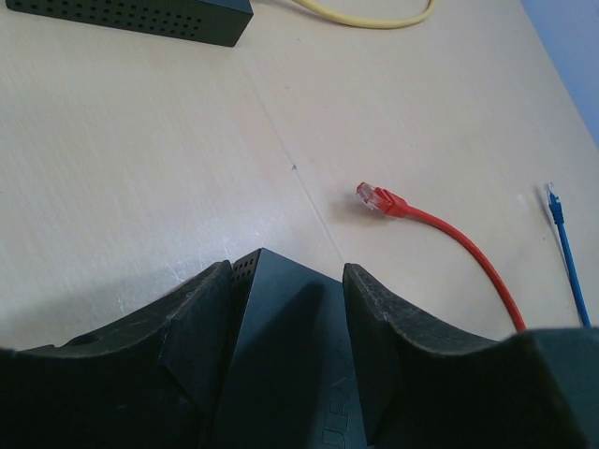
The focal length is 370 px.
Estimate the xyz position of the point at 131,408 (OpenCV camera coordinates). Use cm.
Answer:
(-3.1, 3.3, 6.6)

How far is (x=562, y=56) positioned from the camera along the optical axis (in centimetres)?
57.3

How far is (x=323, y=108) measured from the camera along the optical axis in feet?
0.740

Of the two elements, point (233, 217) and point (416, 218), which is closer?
point (233, 217)

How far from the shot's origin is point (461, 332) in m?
0.078

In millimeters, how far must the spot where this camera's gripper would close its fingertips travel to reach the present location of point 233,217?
38

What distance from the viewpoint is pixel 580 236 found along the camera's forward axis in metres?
0.416

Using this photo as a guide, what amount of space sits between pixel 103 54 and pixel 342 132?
133 mm

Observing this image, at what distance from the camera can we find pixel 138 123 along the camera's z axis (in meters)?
0.155

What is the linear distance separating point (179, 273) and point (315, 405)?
0.074 metres

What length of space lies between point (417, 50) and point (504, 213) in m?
0.165

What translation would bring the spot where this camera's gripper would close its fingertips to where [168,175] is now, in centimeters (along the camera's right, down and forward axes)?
(-5.1, -3.9, 0.6)

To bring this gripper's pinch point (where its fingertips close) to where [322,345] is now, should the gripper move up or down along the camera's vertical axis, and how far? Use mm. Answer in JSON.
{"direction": "down", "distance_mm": 30}

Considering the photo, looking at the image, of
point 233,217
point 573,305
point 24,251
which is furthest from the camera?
point 573,305

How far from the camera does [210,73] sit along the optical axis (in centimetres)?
18.4

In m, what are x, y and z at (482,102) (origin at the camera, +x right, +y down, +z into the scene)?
(0.183, -0.129, 0.368)

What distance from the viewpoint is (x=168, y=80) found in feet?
0.554

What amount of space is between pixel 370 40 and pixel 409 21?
0.224ft

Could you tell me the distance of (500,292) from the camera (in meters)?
0.280

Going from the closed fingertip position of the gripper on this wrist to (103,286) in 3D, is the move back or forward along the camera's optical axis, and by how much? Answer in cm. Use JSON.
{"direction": "back", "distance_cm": 2.0}

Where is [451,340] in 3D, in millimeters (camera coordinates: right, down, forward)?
(29, 21, 70)

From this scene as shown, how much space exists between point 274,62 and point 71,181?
132mm

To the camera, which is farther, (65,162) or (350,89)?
(350,89)

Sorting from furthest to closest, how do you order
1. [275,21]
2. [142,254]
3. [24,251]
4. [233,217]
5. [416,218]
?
[416,218], [275,21], [233,217], [142,254], [24,251]

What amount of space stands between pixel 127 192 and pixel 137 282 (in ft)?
0.118

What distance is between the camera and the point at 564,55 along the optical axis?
0.571m

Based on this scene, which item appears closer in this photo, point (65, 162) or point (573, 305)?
point (65, 162)
